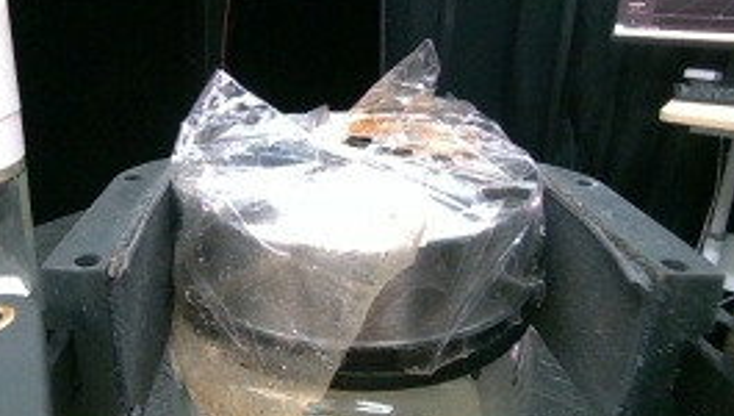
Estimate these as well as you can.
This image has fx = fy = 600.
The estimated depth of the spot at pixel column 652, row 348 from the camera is 7 cm.
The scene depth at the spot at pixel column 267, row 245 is 6 cm.
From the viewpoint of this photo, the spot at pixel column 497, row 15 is 168 cm away.
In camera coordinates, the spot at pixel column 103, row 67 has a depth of 118 cm.
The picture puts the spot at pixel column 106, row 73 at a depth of 119 cm.
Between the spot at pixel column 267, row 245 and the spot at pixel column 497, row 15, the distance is 175 cm.
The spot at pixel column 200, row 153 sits 7 cm from the camera.
